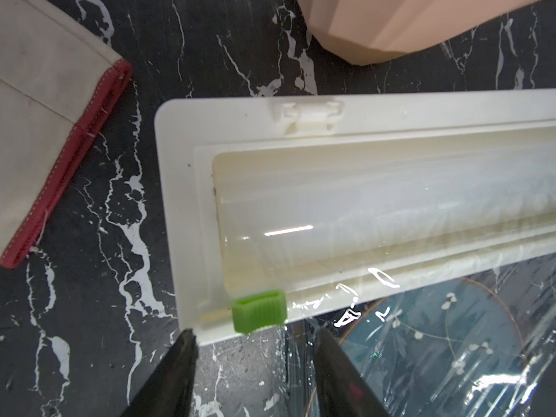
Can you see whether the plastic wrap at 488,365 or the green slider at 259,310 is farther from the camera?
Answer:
It would be the plastic wrap.
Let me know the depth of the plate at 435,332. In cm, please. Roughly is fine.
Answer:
I'd estimate 23 cm.
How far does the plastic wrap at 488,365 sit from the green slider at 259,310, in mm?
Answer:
About 295 mm, straight-line.
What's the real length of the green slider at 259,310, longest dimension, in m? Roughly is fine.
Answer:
Best guess, 0.02 m.
